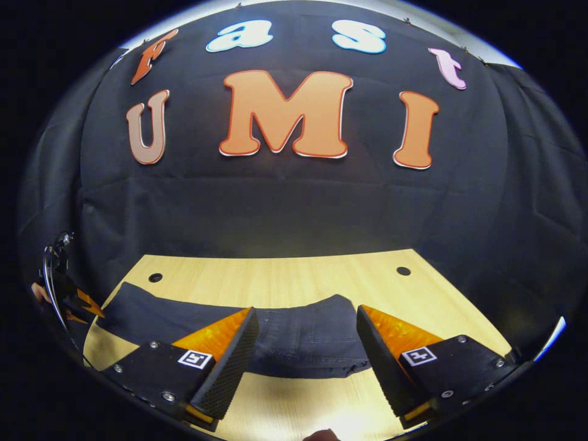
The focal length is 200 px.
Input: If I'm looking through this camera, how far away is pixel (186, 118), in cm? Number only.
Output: 43.0
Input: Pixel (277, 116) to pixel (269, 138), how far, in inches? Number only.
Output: 2.8
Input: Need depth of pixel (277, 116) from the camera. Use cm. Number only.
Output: 44.2
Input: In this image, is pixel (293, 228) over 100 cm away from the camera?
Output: No.
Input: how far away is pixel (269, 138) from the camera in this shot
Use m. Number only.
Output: 0.472
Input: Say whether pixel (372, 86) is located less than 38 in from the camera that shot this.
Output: Yes.
